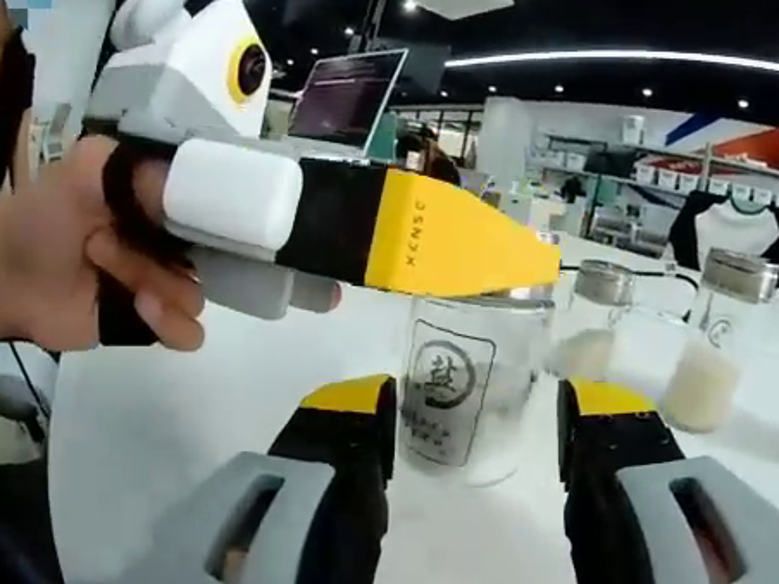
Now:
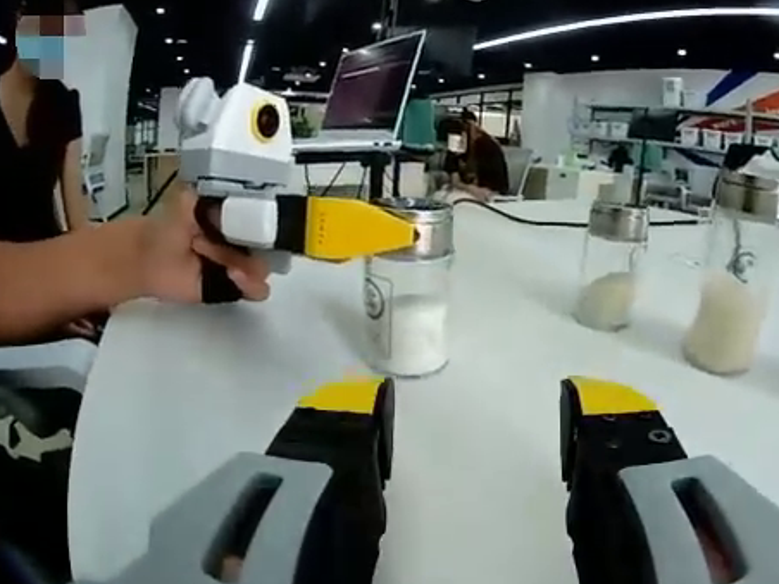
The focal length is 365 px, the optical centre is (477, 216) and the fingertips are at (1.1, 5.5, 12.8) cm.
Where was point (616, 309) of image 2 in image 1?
[592, 367]
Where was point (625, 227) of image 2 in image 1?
[611, 291]
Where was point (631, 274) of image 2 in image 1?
[610, 333]
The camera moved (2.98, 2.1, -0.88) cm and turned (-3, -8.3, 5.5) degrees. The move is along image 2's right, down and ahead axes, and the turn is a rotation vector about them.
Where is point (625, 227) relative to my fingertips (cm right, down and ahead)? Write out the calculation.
Same point in image 1: (611, 291)
Lens distortion: small
With the camera's turn undone = (611, 291) rotated by (3, 8.3, -5.5) degrees = (680, 259)
Parallax in x = 680 - 625 = 55 px
Pixels from centre = 680 - 477 = 203 px
Depth = (focal length · move right - pixels from centre · move ahead) / parallax = (365 · 2.98 - 203 · (-0.88)) / 55 = (1087.7 - (-178.64)) / 55 = 1266.34 / 55 = 23.0 cm
Right of the camera ≈ 10.0 cm
Down from the camera ≈ 0.8 cm
From the fingertips = (right, down, depth) - fingertips = (10.0, 0.8, 23.0) - (1.1, 5.5, 12.8) = (8.9, -4.7, 10.2) cm
Would closing now pinch that exact spot? no
